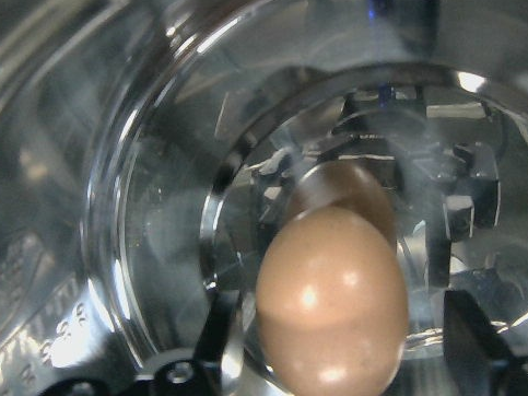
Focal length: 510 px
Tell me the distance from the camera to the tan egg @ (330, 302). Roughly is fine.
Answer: 5 in
